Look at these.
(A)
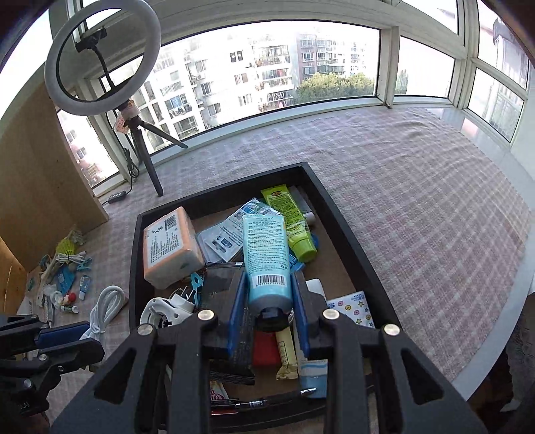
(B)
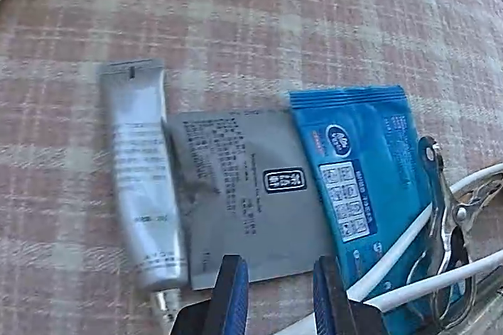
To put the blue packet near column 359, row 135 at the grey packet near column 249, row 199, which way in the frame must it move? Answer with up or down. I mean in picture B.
Down.
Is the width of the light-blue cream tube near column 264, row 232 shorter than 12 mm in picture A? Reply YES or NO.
NO.
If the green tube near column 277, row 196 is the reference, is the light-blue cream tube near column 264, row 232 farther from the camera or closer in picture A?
Closer.
